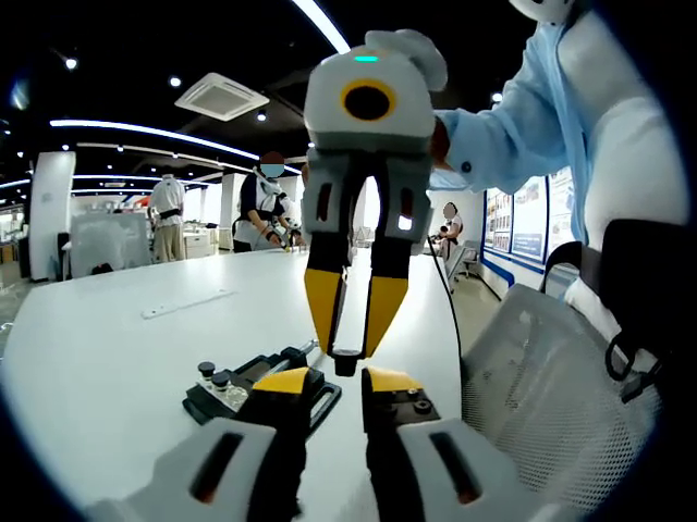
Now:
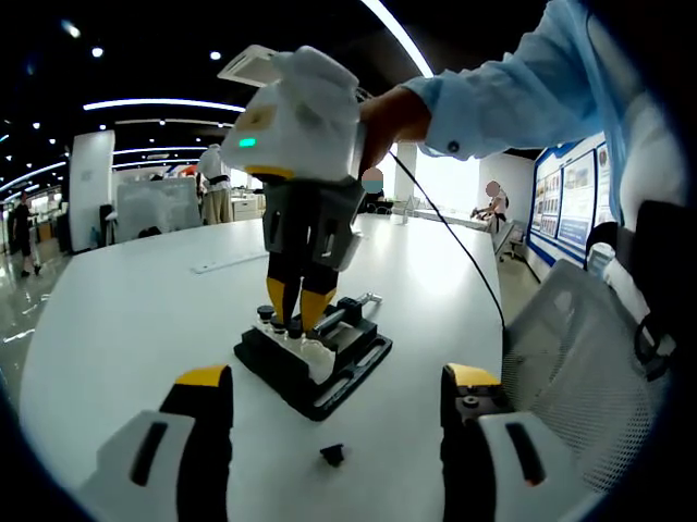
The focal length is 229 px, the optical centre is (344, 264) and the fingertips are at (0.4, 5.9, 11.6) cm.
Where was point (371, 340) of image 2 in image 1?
[320, 389]
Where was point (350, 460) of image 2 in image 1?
[309, 513]
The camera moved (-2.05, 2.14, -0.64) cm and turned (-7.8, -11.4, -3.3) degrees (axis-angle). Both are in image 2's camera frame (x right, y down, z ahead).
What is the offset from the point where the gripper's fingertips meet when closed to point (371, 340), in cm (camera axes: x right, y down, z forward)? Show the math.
In image 1: (320, 389)
Lens distortion: too large to triangulate
Depth ≈ 27.8 cm
Right of the camera ≈ 3.5 cm
Down from the camera ≈ 9.7 cm
Offset = (right, down, depth) - fingertips = (3.5, 9.7, 27.8) - (0.4, 5.9, 11.6) = (3.1, 3.8, 16.2) cm
Would the fingertips close on that exact spot? no
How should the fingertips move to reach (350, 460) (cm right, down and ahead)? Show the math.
In image 1: (309, 513)
Lens distortion: too large to triangulate
Depth ≈ 13.3 cm
Right of the camera ≈ 0.5 cm
Down from the camera ≈ 15.7 cm
Offset = (right, down, depth) - fingertips = (0.5, 15.7, 13.3) - (0.4, 5.9, 11.6) = (0.1, 9.8, 1.7) cm
Would the fingertips close on that exact spot? no
